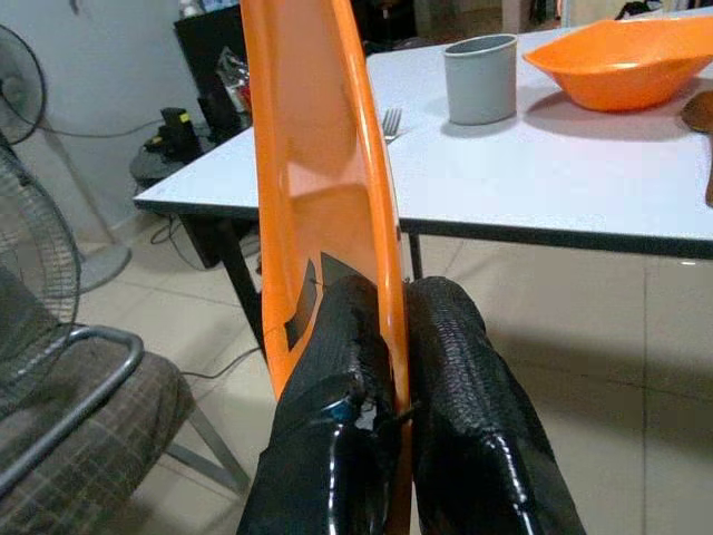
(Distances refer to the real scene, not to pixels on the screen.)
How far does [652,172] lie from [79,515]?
31.60 inches

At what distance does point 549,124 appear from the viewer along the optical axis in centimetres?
46.9

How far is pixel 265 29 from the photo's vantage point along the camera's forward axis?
16.9cm

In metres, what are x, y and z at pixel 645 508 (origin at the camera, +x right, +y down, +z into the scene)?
(0.476, 0.403, 0.734)

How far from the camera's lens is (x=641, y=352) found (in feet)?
3.04

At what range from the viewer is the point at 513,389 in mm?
62

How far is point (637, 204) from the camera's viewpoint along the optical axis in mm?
324

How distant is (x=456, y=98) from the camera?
1.677ft

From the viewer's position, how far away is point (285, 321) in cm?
20.3

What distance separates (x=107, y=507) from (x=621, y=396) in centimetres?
91.7

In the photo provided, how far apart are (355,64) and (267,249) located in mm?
131

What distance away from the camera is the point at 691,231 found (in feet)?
0.95

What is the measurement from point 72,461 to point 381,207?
73.5 cm

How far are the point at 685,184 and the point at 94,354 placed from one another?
31.93 inches

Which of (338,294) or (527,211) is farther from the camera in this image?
(527,211)

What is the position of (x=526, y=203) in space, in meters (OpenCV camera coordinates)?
(0.136, -0.047, 0.357)

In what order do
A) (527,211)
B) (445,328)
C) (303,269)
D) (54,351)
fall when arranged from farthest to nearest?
1. (54,351)
2. (527,211)
3. (303,269)
4. (445,328)

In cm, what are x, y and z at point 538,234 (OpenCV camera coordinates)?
(13.7, -2.1, 33.4)

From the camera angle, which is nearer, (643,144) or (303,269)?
(303,269)

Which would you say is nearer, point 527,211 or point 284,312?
point 284,312

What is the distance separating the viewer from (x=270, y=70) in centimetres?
17.7

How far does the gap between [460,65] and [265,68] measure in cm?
36.8

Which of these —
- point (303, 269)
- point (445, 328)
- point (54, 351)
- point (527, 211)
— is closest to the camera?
point (445, 328)
